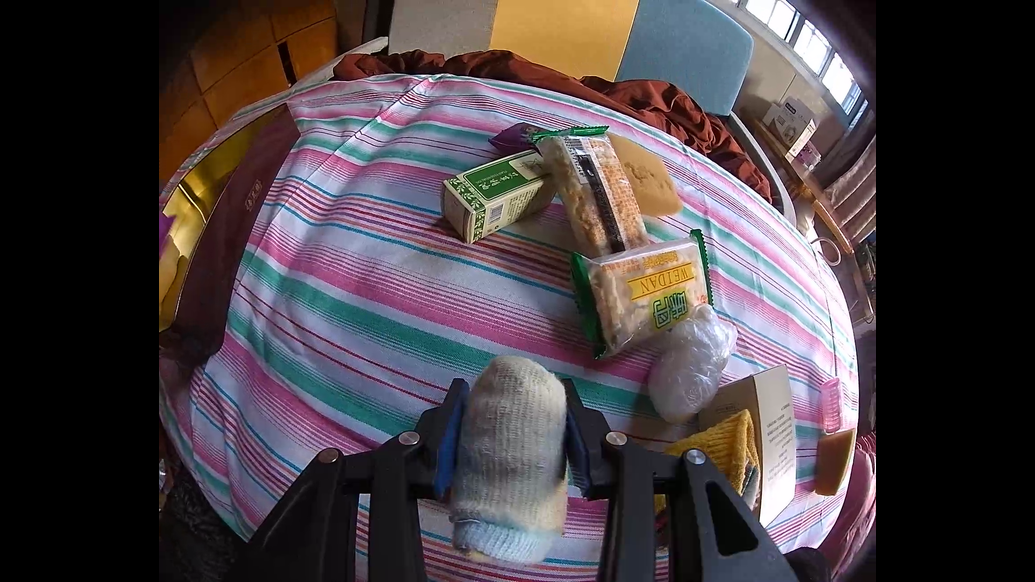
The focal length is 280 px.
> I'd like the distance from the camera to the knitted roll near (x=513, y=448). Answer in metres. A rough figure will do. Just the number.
0.08
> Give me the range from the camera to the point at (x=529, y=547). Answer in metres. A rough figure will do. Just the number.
0.06
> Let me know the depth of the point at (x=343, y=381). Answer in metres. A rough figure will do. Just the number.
0.12
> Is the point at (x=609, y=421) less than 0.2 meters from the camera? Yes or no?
Yes
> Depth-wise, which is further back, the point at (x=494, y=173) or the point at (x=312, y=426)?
point at (x=494, y=173)
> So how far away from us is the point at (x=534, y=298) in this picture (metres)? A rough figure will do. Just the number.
0.15
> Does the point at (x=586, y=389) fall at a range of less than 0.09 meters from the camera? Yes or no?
No
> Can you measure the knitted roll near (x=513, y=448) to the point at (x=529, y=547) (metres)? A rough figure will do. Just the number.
0.04
